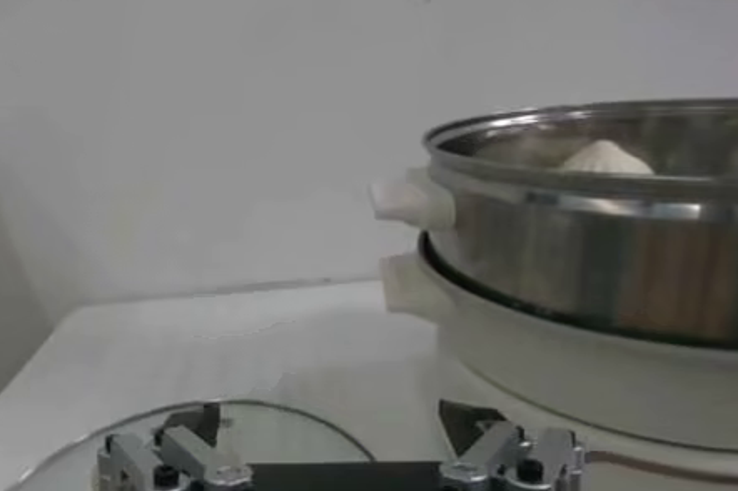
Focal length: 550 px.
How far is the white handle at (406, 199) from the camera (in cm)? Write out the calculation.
Actual span ≈ 5.0 cm
Opposite edges: (371, 199), (453, 199)
Span in the image = 453 − 371 = 82 px
Depth = focal length × actual span / span in the image = 550 × 5.0 / 82 = 33.5 cm
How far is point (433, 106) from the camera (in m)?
0.64
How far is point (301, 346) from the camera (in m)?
0.57
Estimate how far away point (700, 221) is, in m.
0.21
